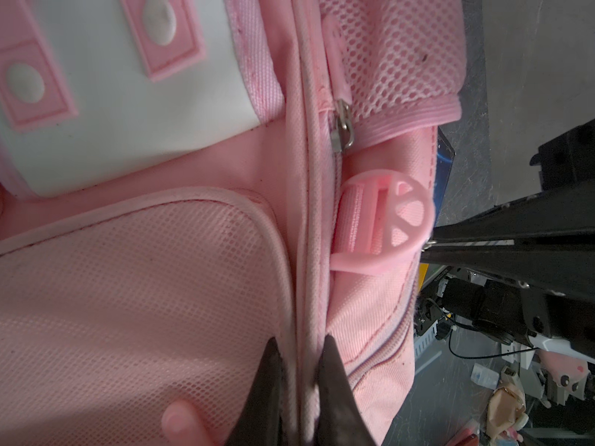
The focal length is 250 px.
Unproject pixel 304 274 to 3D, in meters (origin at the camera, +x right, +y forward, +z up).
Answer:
(0.002, 0.082, -0.015)

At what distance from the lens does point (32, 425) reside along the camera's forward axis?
98mm

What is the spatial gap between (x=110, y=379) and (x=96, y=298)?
0.100 ft

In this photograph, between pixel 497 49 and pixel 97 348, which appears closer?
pixel 97 348

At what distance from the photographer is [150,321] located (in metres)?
0.10

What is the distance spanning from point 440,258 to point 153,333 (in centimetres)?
13.2

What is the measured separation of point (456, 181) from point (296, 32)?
0.53 meters

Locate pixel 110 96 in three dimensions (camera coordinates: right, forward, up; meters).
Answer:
(-0.062, 0.082, 0.039)

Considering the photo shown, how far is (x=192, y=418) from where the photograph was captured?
95mm

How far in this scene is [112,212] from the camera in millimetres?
88

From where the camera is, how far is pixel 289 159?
0.08 m

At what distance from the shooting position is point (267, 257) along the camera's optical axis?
0.08 meters

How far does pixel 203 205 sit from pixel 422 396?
1.951 feet

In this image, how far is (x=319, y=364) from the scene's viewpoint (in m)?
0.08

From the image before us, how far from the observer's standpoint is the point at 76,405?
9.9cm

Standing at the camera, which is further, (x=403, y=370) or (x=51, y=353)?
(x=403, y=370)

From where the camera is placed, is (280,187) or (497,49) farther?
(497,49)
